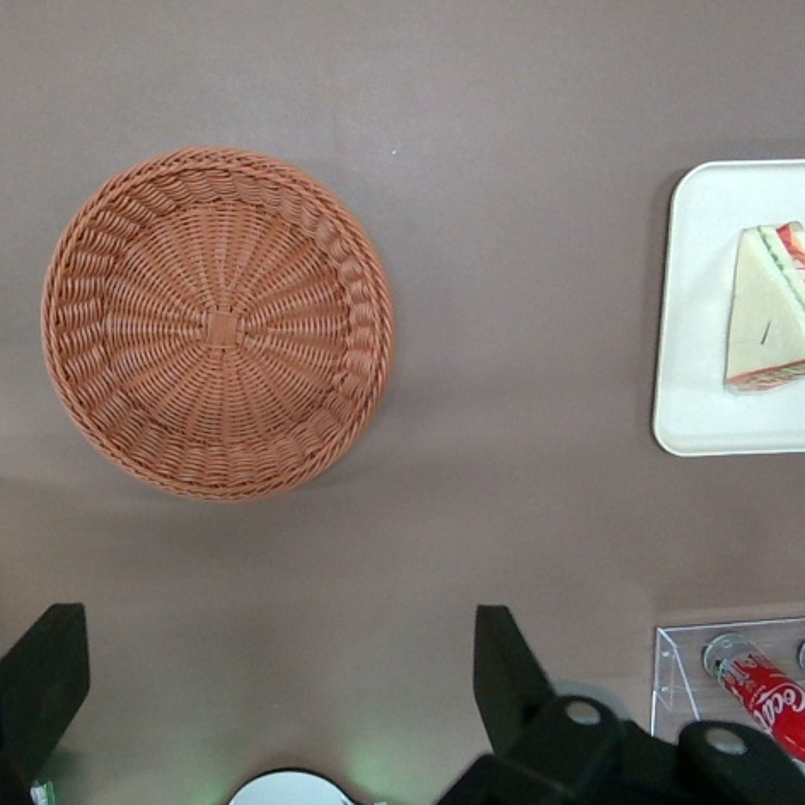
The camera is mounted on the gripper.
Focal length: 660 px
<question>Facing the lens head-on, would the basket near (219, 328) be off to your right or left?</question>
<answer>right</answer>
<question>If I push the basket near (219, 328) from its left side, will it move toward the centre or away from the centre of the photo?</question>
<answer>toward the centre</answer>
